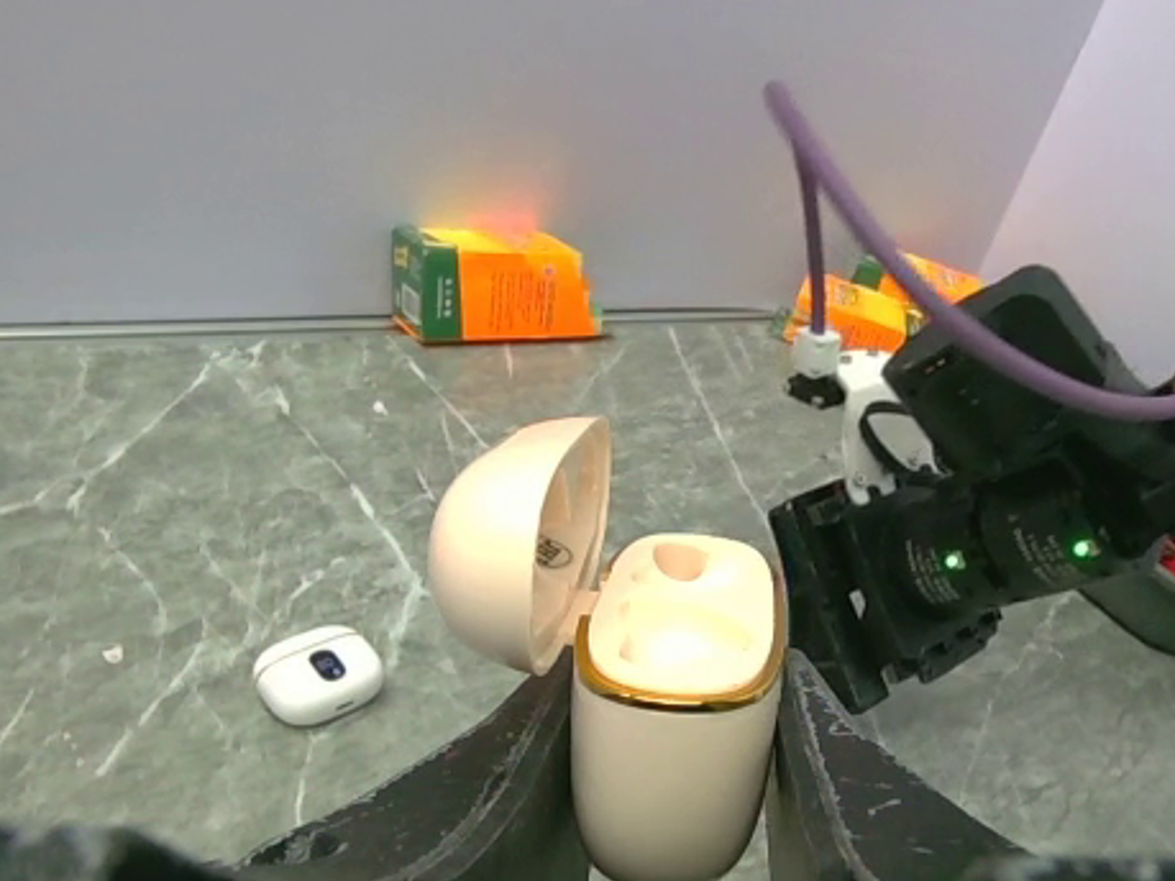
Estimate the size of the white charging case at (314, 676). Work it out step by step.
True span ≈ 5.3 cm
Endpoints: (262, 700), (374, 650)
Apparent span = √((374 − 262)² + (700 − 650)²) = 123 px
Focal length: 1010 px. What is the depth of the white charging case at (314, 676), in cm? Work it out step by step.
Distance from the camera = focal length × true span / apparent span = 1010 × 5.3 / 123 = 43.5 cm
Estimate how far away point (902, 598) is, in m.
0.442
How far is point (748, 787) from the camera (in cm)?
11.0
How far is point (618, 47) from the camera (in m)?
0.723
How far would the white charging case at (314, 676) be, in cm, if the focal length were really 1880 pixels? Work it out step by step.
Distance from the camera = focal length × true span / apparent span = 1880 × 5.3 / 123 = 81.0 cm
